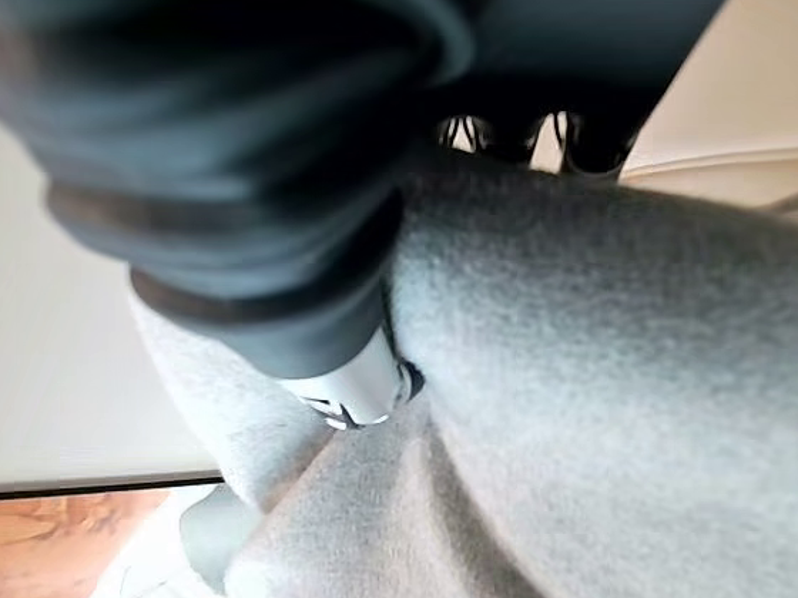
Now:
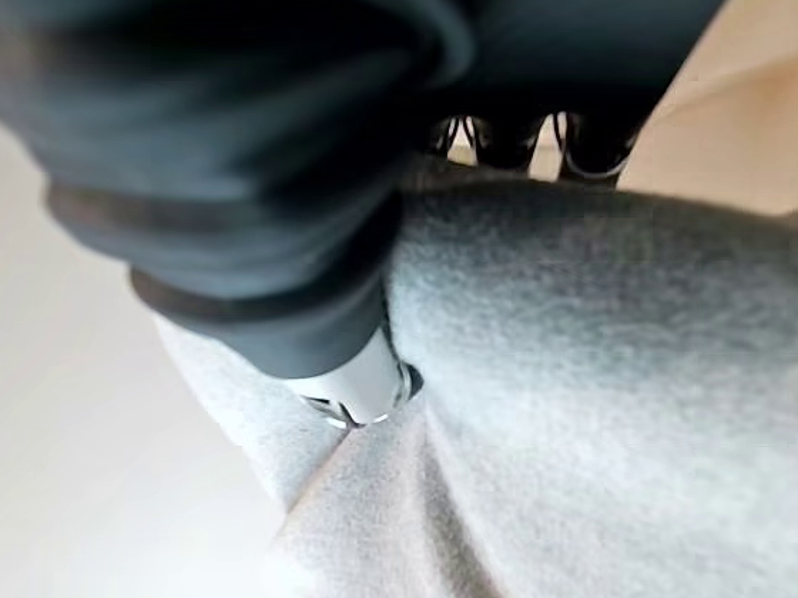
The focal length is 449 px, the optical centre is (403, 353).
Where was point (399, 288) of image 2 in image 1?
moved
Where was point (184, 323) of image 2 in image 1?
on the gripper
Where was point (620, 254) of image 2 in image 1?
moved
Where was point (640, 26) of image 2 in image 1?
on the gripper
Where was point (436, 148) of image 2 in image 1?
on the gripper
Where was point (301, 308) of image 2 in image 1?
on the gripper
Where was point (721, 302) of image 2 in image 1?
moved
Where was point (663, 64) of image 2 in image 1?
on the gripper
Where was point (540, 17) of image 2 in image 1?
on the gripper
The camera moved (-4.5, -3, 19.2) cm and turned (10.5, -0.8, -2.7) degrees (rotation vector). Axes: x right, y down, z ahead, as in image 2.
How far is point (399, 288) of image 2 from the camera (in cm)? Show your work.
Same point in image 1: it moved, so can't triangulate
Depth by eye ≈ 9.5 cm
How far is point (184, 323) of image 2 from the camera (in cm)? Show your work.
Same point in image 1: it moves with the camera, so can't triangulate
Depth by eye ≈ 7.6 cm
